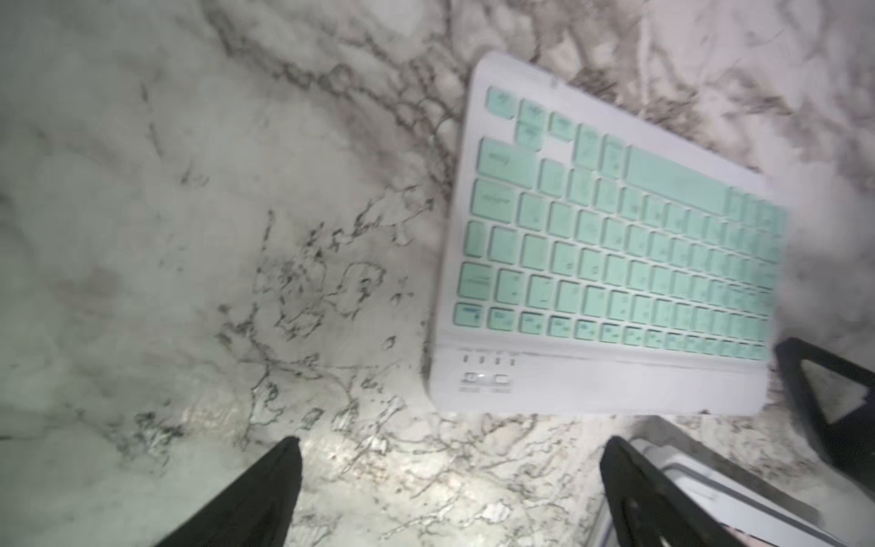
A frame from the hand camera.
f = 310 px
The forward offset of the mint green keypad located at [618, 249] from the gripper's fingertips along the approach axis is 0.09 m.
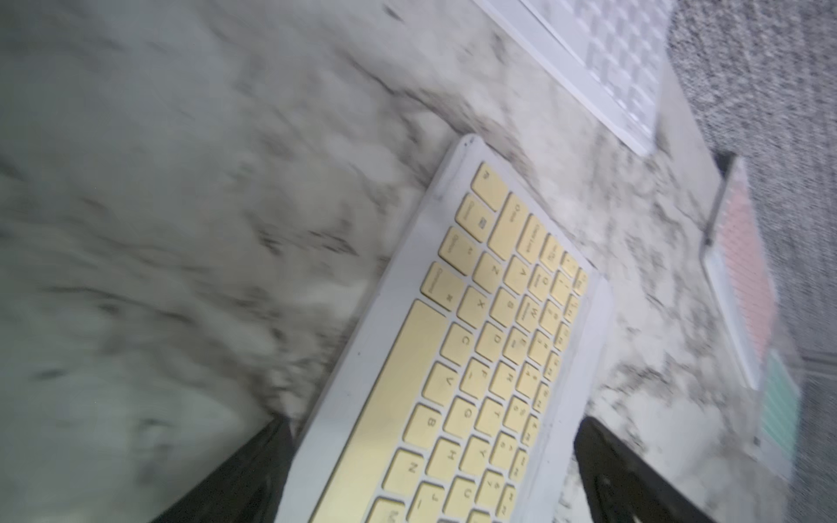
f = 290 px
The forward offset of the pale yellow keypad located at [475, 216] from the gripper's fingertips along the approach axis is 0.05 m.
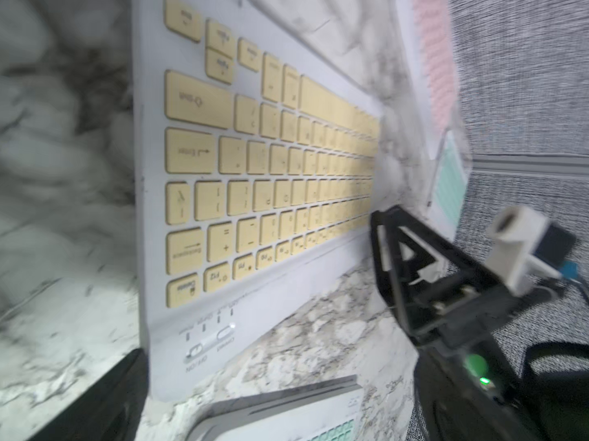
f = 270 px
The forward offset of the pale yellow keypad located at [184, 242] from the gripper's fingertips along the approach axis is 0.04 m.
